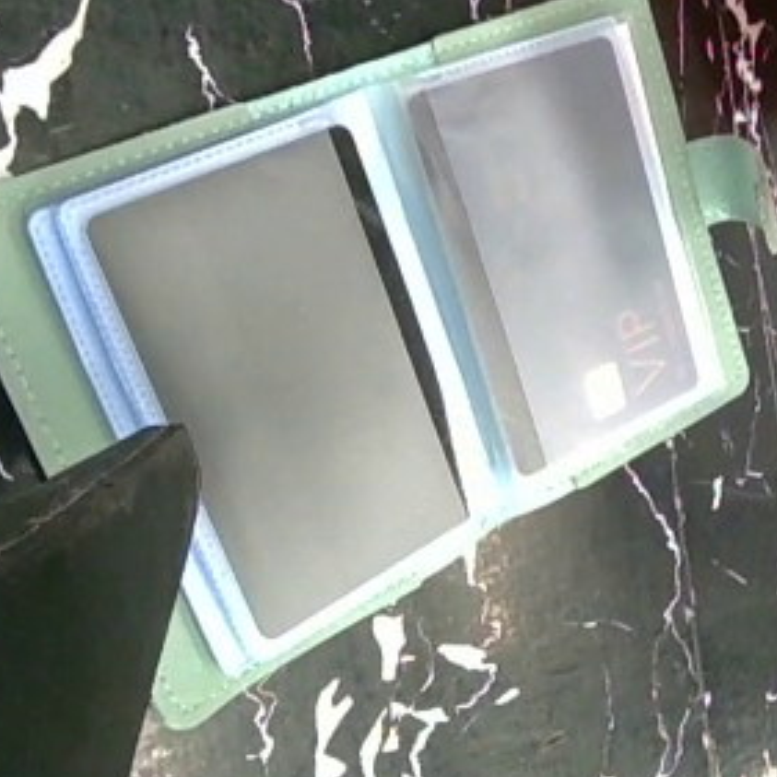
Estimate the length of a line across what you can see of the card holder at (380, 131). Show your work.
Physical size ≈ 10.3 cm
Edges: (289, 88), (500, 527)
Size in pixels = √((500 - 289)² + (527 - 88)²) = 487 px
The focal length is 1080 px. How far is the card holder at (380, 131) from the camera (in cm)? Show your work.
Depth = focal length × physical size / size in pixels = 1080 × 10.3 / 487 = 22.8 cm
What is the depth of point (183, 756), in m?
0.205
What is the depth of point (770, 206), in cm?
28.5
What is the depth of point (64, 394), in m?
0.185
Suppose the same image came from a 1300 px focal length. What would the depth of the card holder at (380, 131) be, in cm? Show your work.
Depth = focal length × physical size / size in pixels = 1300 × 10.3 / 487 = 27.5 cm
